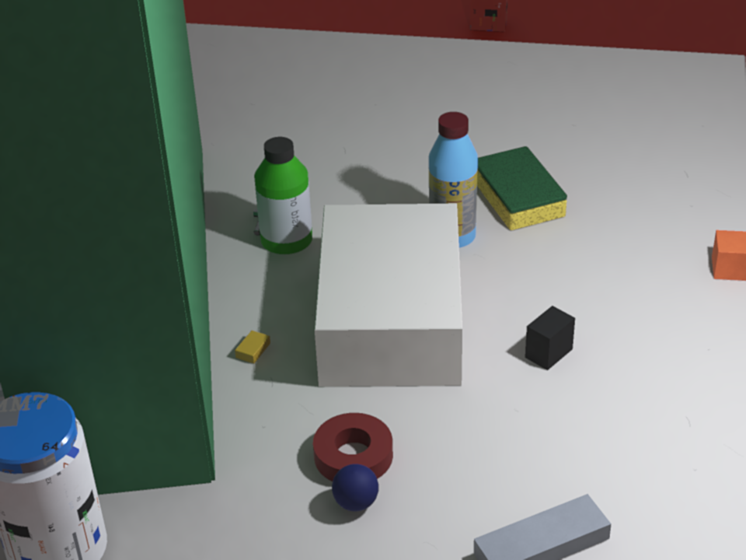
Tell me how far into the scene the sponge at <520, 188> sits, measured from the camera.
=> 1.50 m
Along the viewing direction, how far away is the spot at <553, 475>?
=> 1.22 m
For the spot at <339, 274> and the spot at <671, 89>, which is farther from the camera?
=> The spot at <671, 89>
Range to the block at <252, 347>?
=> 1.34 m
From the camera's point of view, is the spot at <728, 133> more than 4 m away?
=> No
